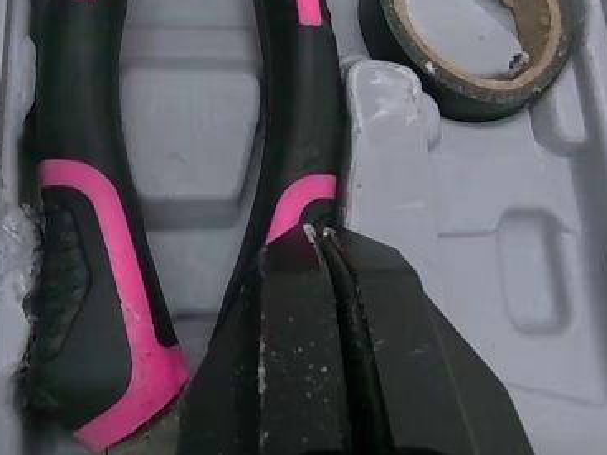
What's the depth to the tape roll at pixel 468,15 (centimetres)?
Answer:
Maybe 12.9 centimetres.
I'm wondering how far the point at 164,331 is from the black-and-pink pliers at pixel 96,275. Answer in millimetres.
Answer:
Somewhere around 13 millimetres.
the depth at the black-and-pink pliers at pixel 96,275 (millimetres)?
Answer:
It's 93 millimetres away.
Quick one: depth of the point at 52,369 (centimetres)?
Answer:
Around 9.1 centimetres.
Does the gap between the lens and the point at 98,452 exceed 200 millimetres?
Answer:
no
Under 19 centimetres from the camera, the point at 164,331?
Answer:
yes
